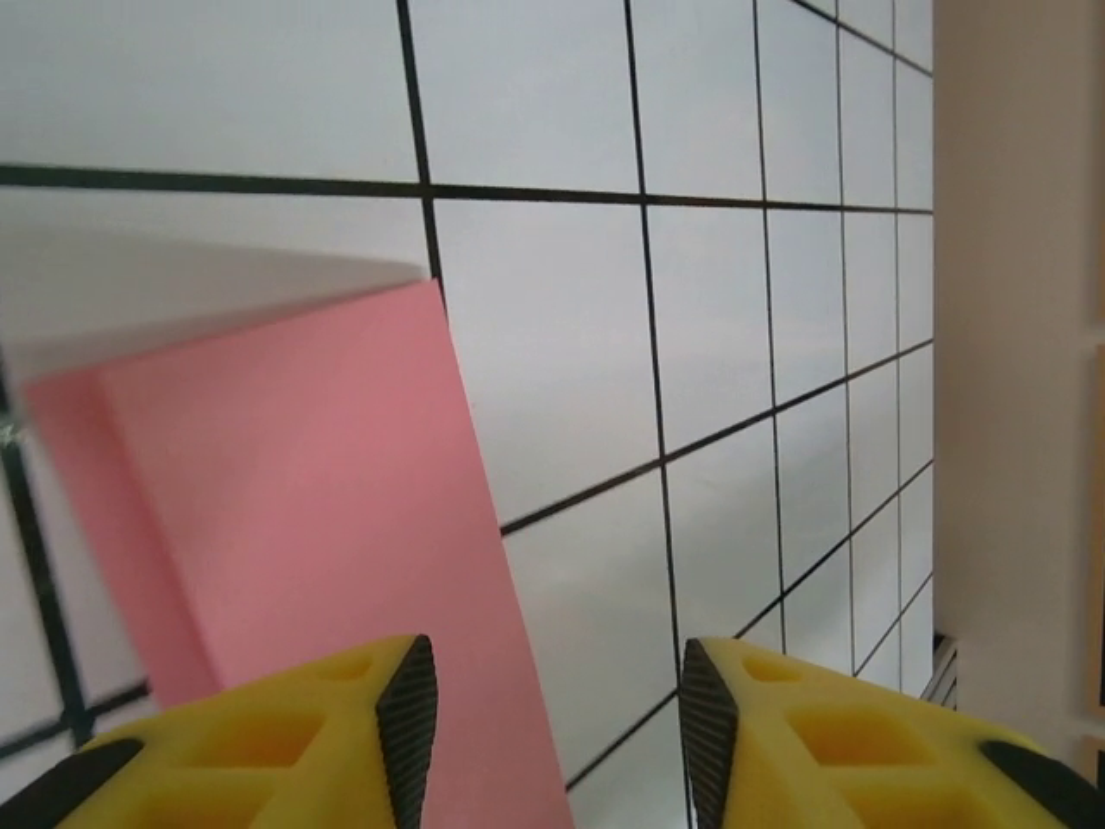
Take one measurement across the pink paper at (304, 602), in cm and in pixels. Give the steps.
Actual size ≈ 9.3 cm
Endpoints: (136, 646), (502, 552)
Apparent size = √((502 - 136)² + (646 - 552)²) = 378 px
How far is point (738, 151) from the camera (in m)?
0.302
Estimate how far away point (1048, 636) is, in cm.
61.2
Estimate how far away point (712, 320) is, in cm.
29.3
